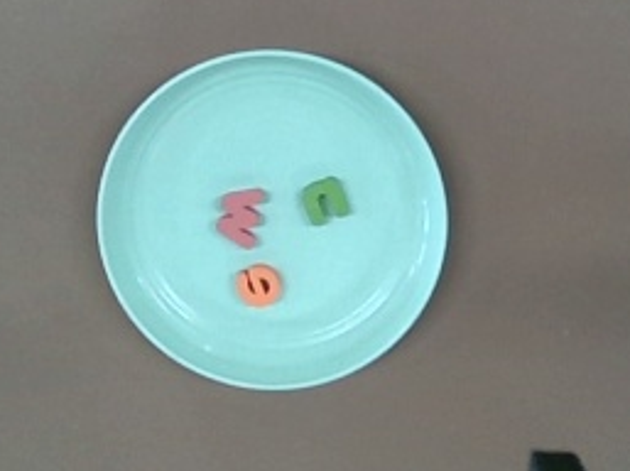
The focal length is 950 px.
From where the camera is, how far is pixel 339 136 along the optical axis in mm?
540

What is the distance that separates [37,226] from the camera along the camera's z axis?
0.571 meters

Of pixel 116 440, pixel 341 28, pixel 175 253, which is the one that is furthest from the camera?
pixel 116 440

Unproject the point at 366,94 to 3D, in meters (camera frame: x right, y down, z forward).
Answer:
(0.028, -0.078, 0.519)

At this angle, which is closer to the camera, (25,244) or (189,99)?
(189,99)

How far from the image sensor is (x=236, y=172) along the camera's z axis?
0.549 metres

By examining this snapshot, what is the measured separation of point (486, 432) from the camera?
594 mm

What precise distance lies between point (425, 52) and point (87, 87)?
196mm

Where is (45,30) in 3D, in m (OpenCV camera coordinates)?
(-0.155, -0.118, 0.537)

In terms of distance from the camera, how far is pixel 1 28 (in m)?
0.537

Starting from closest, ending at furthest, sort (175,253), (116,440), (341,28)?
(341,28) < (175,253) < (116,440)

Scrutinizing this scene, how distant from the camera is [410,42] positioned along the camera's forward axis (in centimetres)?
52.9

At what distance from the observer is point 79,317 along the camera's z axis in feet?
1.922

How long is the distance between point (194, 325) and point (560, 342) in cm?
21.8

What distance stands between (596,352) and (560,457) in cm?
45.4

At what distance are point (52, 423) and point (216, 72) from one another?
0.248 metres

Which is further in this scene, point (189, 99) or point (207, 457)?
point (207, 457)

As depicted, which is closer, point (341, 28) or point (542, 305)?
point (341, 28)

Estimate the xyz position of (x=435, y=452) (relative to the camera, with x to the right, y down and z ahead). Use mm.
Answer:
(74, 132, 600)

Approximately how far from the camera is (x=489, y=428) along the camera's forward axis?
59.4 centimetres

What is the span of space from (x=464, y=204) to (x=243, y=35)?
6.33 inches

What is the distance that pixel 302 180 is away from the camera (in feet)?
1.801

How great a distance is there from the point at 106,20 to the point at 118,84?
37 millimetres
